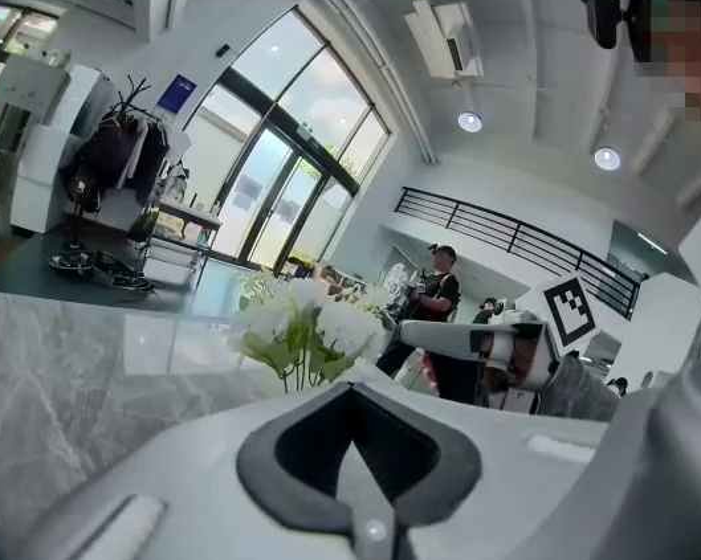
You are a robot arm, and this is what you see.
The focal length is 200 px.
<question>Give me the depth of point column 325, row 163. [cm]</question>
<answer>The depth is 359 centimeters.</answer>
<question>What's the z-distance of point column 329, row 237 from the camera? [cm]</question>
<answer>455 centimeters from the camera.</answer>
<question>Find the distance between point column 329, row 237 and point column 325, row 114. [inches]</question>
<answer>The distance is about 101 inches.</answer>
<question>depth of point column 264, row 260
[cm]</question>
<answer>Point column 264, row 260 sits about 367 centimeters away.</answer>
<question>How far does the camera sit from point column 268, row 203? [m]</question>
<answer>About 3.25 meters.</answer>
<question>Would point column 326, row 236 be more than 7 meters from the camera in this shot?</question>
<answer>No</answer>
